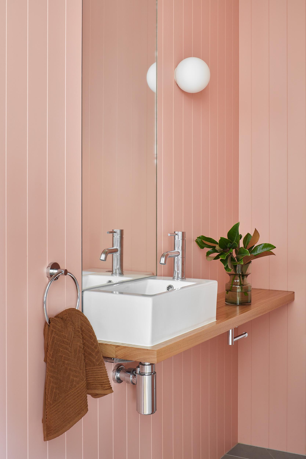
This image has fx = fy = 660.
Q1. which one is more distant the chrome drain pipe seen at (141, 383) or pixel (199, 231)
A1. pixel (199, 231)

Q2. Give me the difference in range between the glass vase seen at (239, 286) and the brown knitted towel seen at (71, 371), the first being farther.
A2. 0.9 metres

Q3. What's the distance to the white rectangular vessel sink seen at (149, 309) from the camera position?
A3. 1.9 metres

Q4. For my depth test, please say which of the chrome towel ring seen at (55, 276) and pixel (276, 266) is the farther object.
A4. pixel (276, 266)

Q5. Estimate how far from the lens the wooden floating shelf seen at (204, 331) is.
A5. 2.2 metres

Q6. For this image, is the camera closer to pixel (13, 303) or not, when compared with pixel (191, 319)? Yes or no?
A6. yes

